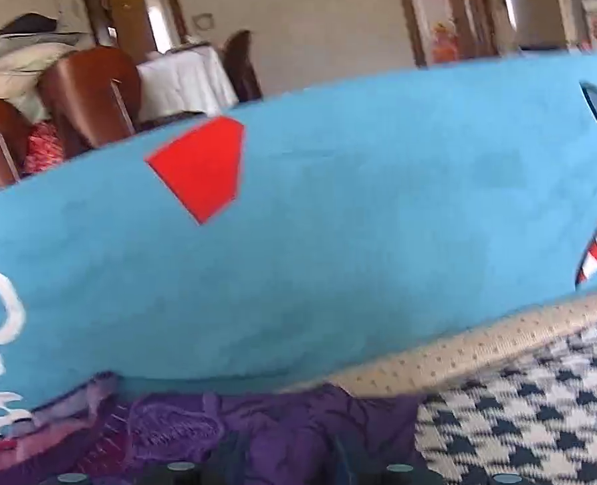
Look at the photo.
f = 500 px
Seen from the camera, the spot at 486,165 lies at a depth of 11.6 inches.
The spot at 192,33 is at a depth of 148.1 inches.
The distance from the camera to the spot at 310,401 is 9.0 inches.
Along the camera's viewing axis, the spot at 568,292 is 11.6 inches out.
